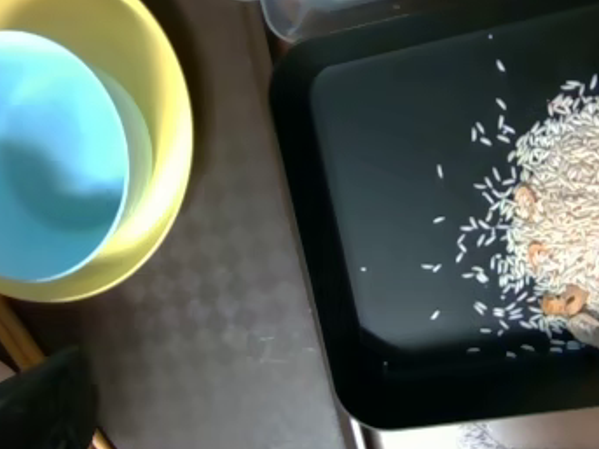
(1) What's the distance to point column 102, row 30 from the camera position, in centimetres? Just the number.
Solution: 30.6
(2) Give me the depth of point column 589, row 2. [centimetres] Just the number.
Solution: 24.6
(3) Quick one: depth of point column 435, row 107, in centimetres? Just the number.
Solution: 27.3
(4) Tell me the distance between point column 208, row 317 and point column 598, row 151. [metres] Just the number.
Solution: 0.222
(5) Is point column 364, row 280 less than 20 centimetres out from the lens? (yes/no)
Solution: no
